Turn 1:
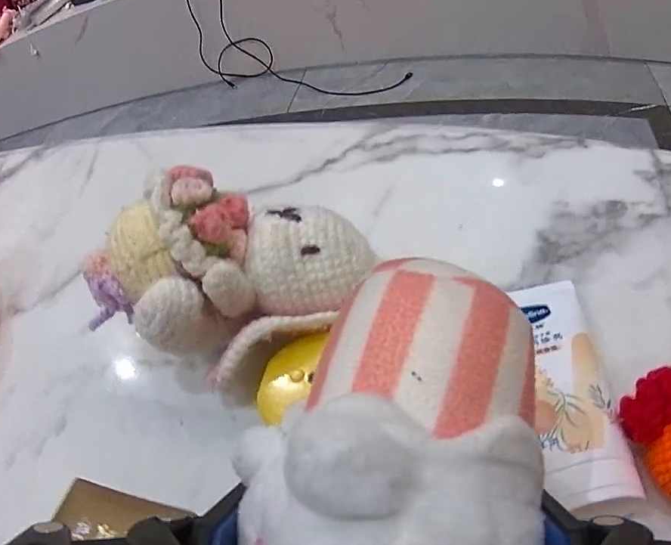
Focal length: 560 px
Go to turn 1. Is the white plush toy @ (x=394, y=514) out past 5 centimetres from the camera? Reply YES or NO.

YES

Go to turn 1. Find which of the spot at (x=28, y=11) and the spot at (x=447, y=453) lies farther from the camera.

I'd go with the spot at (x=28, y=11).

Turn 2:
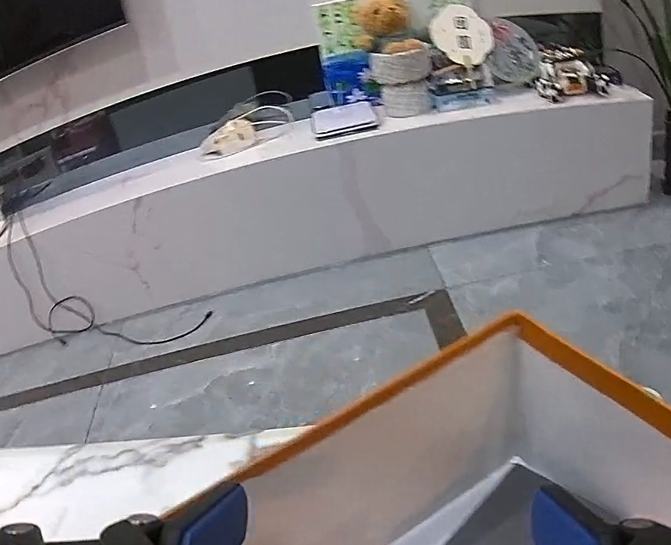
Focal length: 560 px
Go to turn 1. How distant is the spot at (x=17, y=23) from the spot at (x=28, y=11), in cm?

Roughly 5.3 centimetres in a straight line.

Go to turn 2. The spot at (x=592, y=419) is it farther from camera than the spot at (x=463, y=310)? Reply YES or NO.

NO

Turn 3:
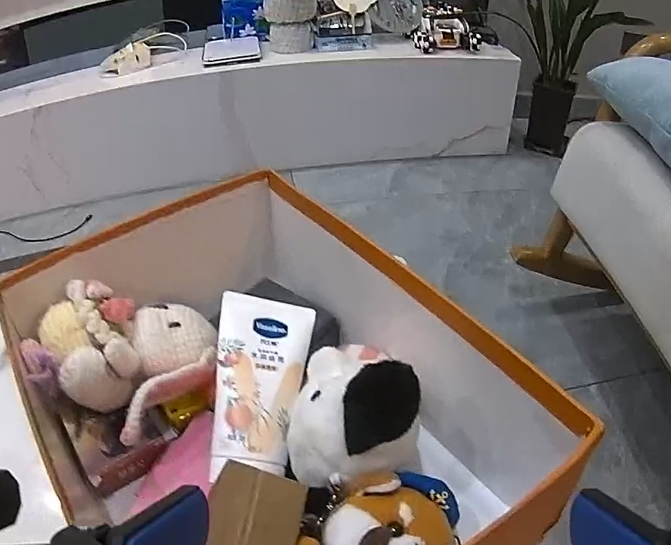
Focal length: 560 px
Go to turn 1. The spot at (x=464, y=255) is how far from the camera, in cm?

Close to 27.0 centimetres.

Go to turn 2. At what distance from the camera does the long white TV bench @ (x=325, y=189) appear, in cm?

Roughly 127.0 centimetres.

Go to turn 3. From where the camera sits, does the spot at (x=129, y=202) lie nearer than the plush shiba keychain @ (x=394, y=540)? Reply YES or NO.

NO

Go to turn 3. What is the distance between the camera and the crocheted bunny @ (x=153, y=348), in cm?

About 32.4 centimetres.

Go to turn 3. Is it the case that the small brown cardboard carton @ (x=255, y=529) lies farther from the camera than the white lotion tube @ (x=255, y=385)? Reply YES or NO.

NO

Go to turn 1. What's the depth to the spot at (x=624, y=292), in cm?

I'd say 23.5 centimetres.

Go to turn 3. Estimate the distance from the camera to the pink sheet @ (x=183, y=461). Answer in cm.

It's about 32.0 centimetres away.

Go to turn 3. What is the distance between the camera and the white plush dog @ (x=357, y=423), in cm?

Its depth is about 26.9 centimetres.

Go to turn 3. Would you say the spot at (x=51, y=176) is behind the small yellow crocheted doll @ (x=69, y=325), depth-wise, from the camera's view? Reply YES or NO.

YES

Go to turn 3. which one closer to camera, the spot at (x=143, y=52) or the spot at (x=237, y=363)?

The spot at (x=237, y=363).

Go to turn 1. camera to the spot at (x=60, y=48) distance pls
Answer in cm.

Somewhere near 130.2 centimetres.

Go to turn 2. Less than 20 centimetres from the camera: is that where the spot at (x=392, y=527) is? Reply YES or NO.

NO

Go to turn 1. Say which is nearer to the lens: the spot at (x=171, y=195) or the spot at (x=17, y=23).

The spot at (x=171, y=195), it seems.

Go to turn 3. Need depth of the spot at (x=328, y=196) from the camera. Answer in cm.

Its depth is about 138.4 centimetres.

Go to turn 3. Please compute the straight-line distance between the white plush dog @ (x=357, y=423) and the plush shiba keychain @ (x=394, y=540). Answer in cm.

About 6.0 centimetres apart.

